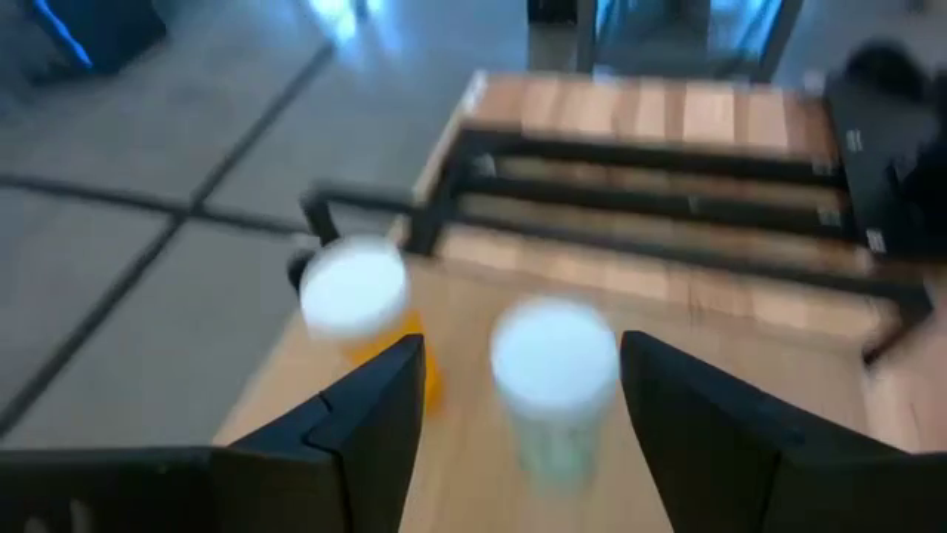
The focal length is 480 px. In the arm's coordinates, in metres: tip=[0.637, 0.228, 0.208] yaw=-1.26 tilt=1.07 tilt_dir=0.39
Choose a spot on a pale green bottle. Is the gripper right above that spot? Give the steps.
Pale green bottle: pixel (552, 363)
Where the gripper would land: (522, 354)
Gap right in the picture ≈ 0.005 m
Gap up in the picture ≈ -0.009 m
Picture right, in the arm's axes = (cos(yaw), sin(yaw)) = (cos(-1.26), sin(-1.26)) = (0.306, -0.952)
Picture up, in the arm's axes = (-sin(yaw), cos(yaw)) = (0.952, 0.306)
Move = gap right * picture right + gap up * picture up = 0.005 * (0.306, -0.952) + (-0.009) * (0.952, 0.306) = (-0.007, -0.008) m
Goal = tip + move = (0.637, 0.228) + (-0.007, -0.008) = (0.630, 0.220) m
Distance to move = sqrt((-0.007)^2 + (-0.008)^2) = 0.011 m
Lined up (within 0.02 m)? 0.011 < 0.02, so yes
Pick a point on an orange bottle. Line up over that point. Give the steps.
Orange bottle: pixel (357, 290)
Where the gripper would land: (522, 354)
Gap right in the picture ≈ -0.037 m
Gap up in the picture ≈ 0.012 m
Picture right, in the arm's axes = (cos(yaw), sin(yaw)) = (cos(-1.26), sin(-1.26)) = (0.306, -0.952)
Picture up, in the arm's axes = (-sin(yaw), cos(yaw)) = (0.952, 0.306)
Move = gap right * picture right + gap up * picture up = -0.037 * (0.306, -0.952) + 0.012 * (0.952, 0.306) = (0.000, 0.039) m
Goal = tip + move = (0.637, 0.228) + (0.000, 0.039) = (0.637, 0.267) m
Distance to move = sqrt(0.000^2 + 0.039^2) = 0.039 m
Lined up to begin with (within 0.02 m)? 0.039 >= 0.02, so no
